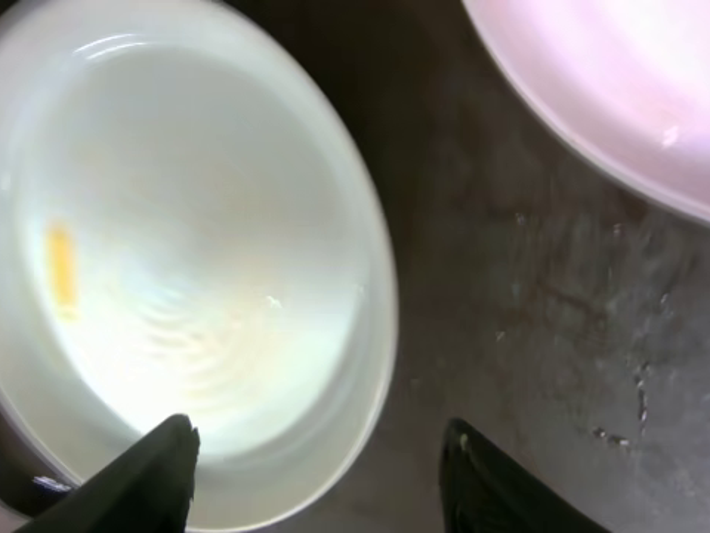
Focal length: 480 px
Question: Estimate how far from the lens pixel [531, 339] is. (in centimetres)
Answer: Along the camera's viewing axis, pixel [531, 339] is 14.2 centimetres out.

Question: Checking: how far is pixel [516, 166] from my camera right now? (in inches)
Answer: The camera sees pixel [516, 166] at a depth of 5.3 inches.

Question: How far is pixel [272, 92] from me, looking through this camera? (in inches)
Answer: Seen from the camera, pixel [272, 92] lies at a depth of 5.8 inches.

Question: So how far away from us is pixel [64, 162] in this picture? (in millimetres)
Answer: Pixel [64, 162] appears at a camera distance of 176 millimetres.

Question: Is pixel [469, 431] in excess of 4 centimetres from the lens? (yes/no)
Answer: Yes

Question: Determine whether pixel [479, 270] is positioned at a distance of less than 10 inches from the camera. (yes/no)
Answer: Yes

